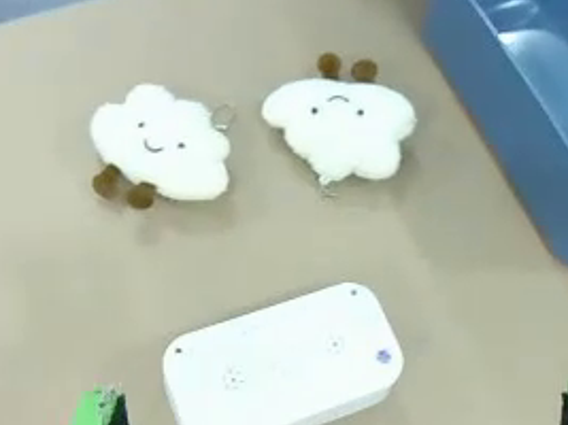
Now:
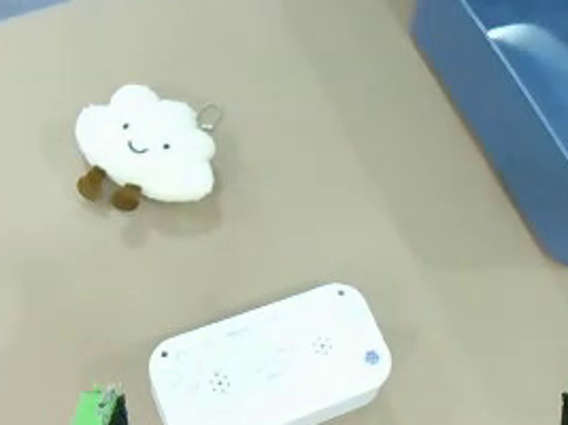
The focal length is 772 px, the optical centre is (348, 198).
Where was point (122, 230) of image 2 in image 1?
[136, 228]
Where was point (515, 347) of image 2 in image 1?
[525, 349]
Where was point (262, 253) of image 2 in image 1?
[275, 253]
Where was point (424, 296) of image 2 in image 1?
[435, 297]
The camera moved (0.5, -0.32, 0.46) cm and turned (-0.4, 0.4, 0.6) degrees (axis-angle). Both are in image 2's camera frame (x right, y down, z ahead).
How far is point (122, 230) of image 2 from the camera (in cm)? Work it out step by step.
Match in image 1: (136, 228)
Lens distortion: too large to triangulate
Depth ≈ 50.9 cm
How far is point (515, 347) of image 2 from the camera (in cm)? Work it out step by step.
Match in image 1: (525, 349)
Lens distortion: small
With the camera's turn undone = (525, 349) rotated by (0.4, -0.4, -0.6) degrees = (521, 341)
Disparity in x = 521 − 515 = 6 px, too small to triangulate
Depth ≈ 51.5 cm
